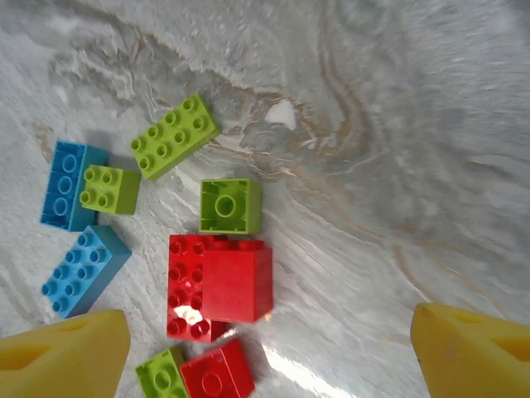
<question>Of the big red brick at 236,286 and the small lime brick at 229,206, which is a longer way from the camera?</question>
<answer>the small lime brick</answer>
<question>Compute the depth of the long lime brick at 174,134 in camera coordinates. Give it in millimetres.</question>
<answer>219 millimetres</answer>
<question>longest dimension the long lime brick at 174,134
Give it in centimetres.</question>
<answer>6.4 centimetres</answer>
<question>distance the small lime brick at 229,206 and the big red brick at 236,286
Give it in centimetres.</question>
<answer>5.1 centimetres</answer>
